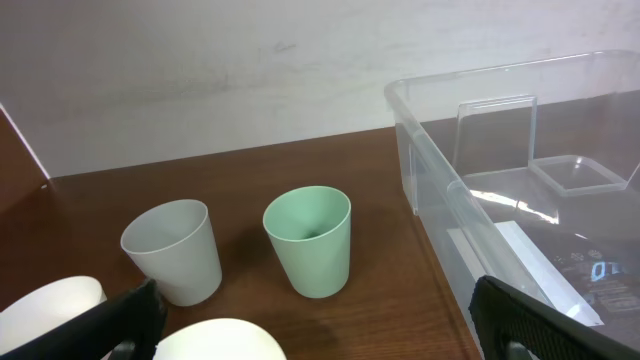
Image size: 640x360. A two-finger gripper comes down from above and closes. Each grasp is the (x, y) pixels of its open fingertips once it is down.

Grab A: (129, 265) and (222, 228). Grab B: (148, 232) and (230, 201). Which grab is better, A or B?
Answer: A

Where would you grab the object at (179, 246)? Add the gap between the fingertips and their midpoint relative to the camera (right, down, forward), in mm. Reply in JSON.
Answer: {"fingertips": [[128, 272], [221, 226]], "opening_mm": 90, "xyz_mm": [-137, 64, 309]}

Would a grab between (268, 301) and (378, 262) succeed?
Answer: No

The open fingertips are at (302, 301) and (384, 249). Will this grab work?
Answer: No

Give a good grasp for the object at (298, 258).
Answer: [[262, 266], [367, 248]]

